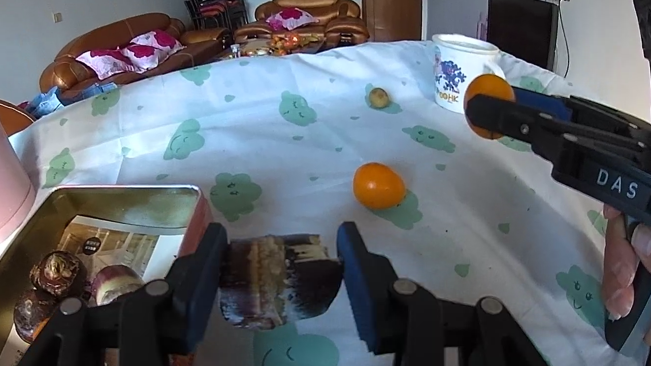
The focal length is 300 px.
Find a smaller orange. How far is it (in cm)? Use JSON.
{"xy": [378, 189], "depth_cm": 21.4}
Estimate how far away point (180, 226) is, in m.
0.22
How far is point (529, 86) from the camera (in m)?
0.35
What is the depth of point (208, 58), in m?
2.93
